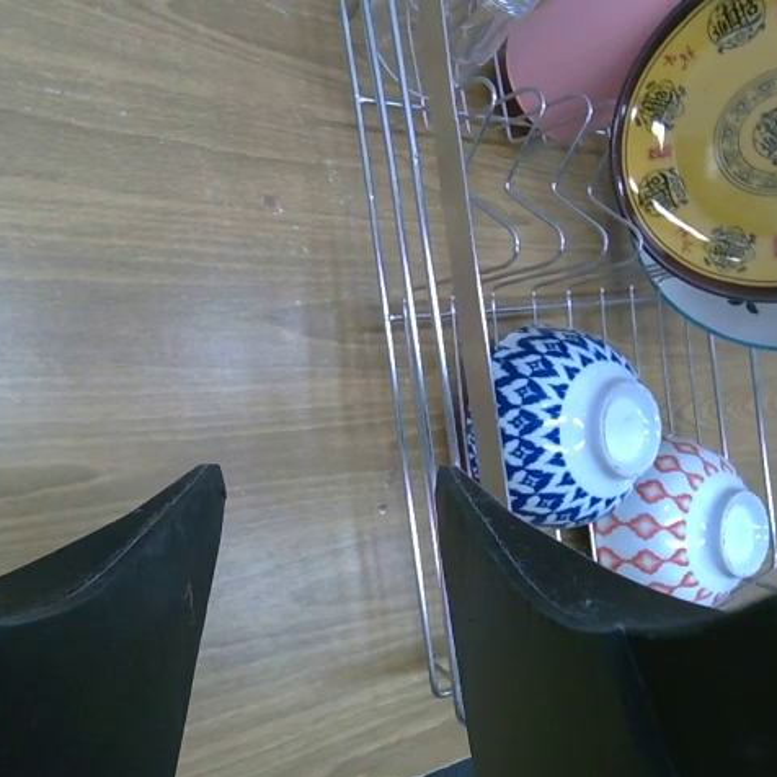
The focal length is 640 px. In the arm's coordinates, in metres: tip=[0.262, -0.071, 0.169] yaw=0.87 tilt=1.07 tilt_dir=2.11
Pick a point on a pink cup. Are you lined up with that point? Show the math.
Pink cup: at (570, 48)
Going straight down, the gripper lands at: (160, 473)
Error right in the image ≈ 0.183 m
Error up in the image ≈ 0.219 m
Image right, in the arm's axes = (cos(yaw), sin(yaw)) = (cos(0.87), sin(0.87)) = (0.645, 0.764)
Image up, in the arm's axes = (-sin(yaw), cos(yaw)) = (-0.764, 0.645)
Move = error right × image right + error up × image up = 0.183 × (0.645, 0.764) + 0.219 × (-0.764, 0.645) = (-0.049, 0.281) m
Target = tip + move = (0.262, -0.071) + (-0.049, 0.281) = (0.213, 0.210) m
Distance to move = √((-0.049)² + 0.281²) = 0.285 m
Lined up (within 0.02 m)? 0.285 ≥ 0.02, so no
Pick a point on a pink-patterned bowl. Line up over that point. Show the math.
Pink-patterned bowl: at (689, 534)
Going straight down, the gripper lands at: (160, 473)
Error right in the image ≈ 0.276 m
Error up in the image ≈ -0.035 m
Image right, in the arm's axes = (cos(yaw), sin(yaw)) = (cos(0.87), sin(0.87)) = (0.645, 0.764)
Image up, in the arm's axes = (-sin(yaw), cos(yaw)) = (-0.764, 0.645)
Move = error right × image right + error up × image up = 0.276 × (0.645, 0.764) + (-0.035) × (-0.764, 0.645) = (0.205, 0.188) m
Target = tip + move = (0.262, -0.071) + (0.205, 0.188) = (0.467, 0.117) m
Distance to move = √(0.205² + 0.188²) = 0.278 m
Lined up before moving (within 0.02 m)? 0.278 ≥ 0.02, so no
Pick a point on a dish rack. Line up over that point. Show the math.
Dish rack: at (501, 235)
Going straight down, the gripper lands at: (160, 473)
Error right in the image ≈ 0.202 m
Error up in the image ≈ 0.145 m
Image right, in the arm's axes = (cos(yaw), sin(yaw)) = (cos(0.87), sin(0.87)) = (0.645, 0.764)
Image up, in the arm's axes = (-sin(yaw), cos(yaw)) = (-0.764, 0.645)
Move = error right × image right + error up × image up = 0.202 × (0.645, 0.764) + 0.145 × (-0.764, 0.645) = (0.020, 0.248) m
Target = tip + move = (0.262, -0.071) + (0.020, 0.248) = (0.282, 0.177) m
Distance to move = √(0.020² + 0.248²) = 0.249 m
Lined up before moving (within 0.02 m)? 0.249 ≥ 0.02, so no
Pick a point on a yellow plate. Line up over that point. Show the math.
Yellow plate: at (745, 134)
Going straight down, the gripper lands at: (160, 473)
Error right in the image ≈ 0.243 m
Error up in the image ≈ 0.165 m
Image right, in the arm's axes = (cos(yaw), sin(yaw)) = (cos(0.87), sin(0.87)) = (0.645, 0.764)
Image up, in the arm's axes = (-sin(yaw), cos(yaw)) = (-0.764, 0.645)
Move = error right × image right + error up × image up = 0.243 × (0.645, 0.764) + 0.165 × (-0.764, 0.645) = (0.031, 0.292) m
Target = tip + move = (0.262, -0.071) + (0.031, 0.292) = (0.293, 0.221) m
Distance to move = √(0.031² + 0.292²) = 0.294 m
Lined up before moving (within 0.02 m)? 0.294 ≥ 0.02, so no
